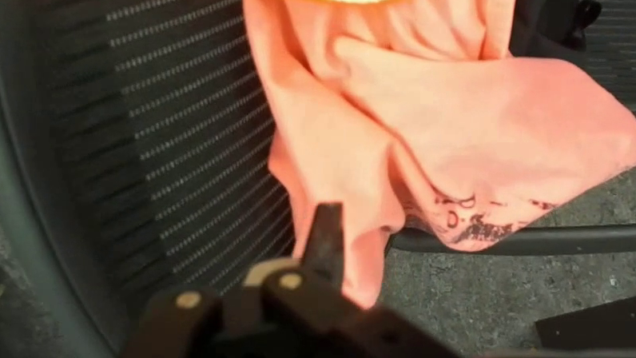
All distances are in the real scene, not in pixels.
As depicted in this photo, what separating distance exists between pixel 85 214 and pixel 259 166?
0.327 ft

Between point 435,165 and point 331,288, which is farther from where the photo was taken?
point 435,165

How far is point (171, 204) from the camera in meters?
0.277

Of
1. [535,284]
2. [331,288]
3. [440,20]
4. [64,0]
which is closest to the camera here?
[331,288]

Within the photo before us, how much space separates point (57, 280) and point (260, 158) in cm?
11.7

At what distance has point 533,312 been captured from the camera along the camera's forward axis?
1.540 m

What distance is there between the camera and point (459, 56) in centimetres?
26.5

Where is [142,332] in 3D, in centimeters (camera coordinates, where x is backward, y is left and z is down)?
(-10.5, 2.9, 2.6)

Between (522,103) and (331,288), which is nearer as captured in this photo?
(331,288)

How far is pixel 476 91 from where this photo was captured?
26.7 centimetres

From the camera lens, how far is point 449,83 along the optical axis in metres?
0.266

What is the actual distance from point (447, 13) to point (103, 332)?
0.649 ft

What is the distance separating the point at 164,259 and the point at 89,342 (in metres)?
0.045

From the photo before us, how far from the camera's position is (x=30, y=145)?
8.49 inches

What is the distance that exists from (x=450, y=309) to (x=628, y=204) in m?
0.531

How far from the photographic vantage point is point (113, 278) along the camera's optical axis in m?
0.255

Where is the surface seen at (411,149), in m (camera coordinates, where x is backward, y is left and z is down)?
(-0.271, -0.044, -0.014)

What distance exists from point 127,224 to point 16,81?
7.6 cm

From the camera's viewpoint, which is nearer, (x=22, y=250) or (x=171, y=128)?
(x=22, y=250)

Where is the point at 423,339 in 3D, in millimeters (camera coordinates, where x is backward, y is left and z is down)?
(-92, -16, 25)

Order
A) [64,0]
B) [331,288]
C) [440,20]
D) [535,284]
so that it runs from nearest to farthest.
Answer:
[331,288] < [64,0] < [440,20] < [535,284]

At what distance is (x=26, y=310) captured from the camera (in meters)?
1.719

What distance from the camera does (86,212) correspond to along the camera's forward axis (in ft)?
0.786
